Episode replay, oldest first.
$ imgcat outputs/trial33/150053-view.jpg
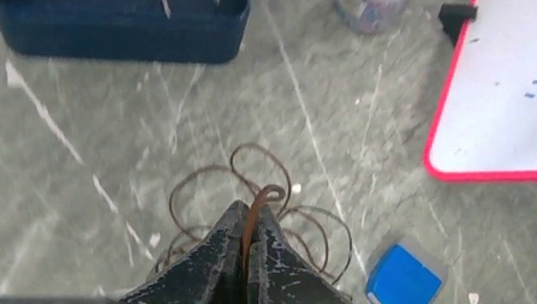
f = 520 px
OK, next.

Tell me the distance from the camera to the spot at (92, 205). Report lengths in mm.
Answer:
363
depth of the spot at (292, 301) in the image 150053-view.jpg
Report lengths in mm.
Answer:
79
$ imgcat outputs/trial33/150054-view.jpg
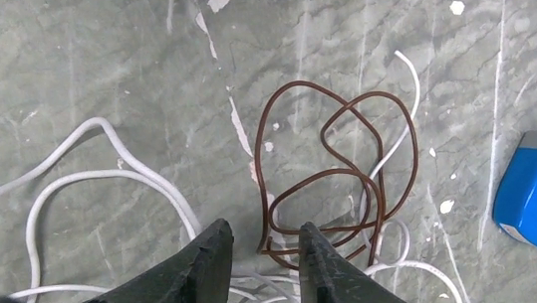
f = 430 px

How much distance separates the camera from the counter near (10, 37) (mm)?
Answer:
152
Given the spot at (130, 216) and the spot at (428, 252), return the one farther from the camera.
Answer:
spot at (428, 252)
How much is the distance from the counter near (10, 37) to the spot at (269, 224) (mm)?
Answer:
118
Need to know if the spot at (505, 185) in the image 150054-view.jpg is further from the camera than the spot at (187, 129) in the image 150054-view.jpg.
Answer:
Yes.
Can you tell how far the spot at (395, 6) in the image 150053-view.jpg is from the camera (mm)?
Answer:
438
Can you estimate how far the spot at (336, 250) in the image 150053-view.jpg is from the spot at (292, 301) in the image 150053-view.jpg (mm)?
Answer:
316
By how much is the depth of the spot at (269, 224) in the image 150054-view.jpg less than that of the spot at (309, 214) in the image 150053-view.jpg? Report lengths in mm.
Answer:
211
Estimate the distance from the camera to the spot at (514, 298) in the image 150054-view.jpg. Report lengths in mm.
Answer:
225
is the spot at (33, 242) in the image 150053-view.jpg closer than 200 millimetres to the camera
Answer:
No.
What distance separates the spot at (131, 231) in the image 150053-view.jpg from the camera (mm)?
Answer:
362
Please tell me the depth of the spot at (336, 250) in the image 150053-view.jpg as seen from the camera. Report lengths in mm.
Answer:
387
